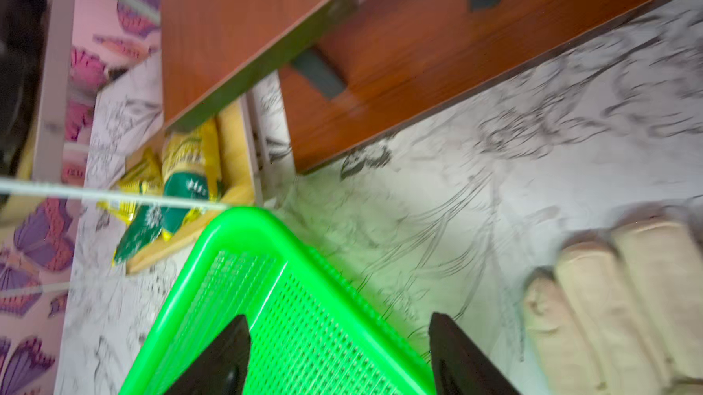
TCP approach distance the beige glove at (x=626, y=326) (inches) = 1.9
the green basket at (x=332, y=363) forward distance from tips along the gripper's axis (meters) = 0.097
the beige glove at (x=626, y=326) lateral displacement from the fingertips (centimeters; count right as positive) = 17.7
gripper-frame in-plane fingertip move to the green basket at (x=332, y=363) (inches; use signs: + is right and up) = (-0.4, -7.1)
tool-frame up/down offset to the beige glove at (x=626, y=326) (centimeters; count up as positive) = -6.2
